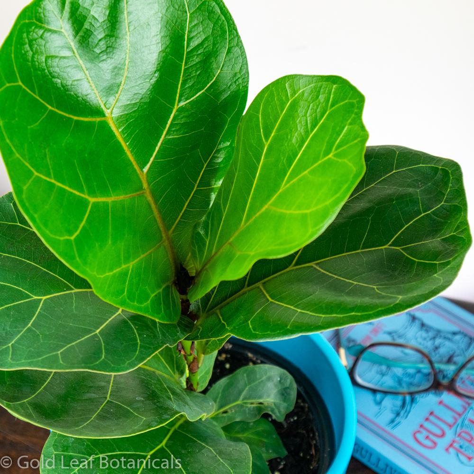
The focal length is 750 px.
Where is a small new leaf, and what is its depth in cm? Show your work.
Location: (253, 394)
Edge pixels: (215, 403), (296, 386)
Size in the image = √((296 − 215)² + (403 − 386)²) = 83 px
Real size ≈ 5.7 cm
Depth = focal length × real size ÷ size in the image = 750 × 5.7 ÷ 83 = 51.5 cm
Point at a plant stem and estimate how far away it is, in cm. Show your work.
Location: (191, 365)
Edge pixels: (188, 341), (194, 391)
Size in the image = √((194 − 188)² + (391 − 341)²) = 50 px
Real size ≈ 2.9 cm
Depth = focal length × real size ÷ size in the image = 750 × 2.9 ÷ 50 = 43.5 cm
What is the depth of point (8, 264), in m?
0.359
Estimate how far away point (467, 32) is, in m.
0.543
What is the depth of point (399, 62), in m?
0.575
